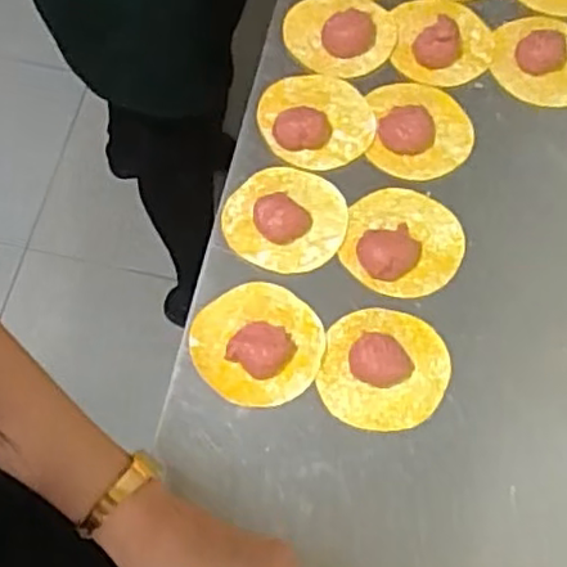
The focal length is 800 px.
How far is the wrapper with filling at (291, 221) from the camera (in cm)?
55.7
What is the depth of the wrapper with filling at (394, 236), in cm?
55.2
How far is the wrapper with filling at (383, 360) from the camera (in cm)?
51.4
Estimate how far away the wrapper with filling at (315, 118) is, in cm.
58.9
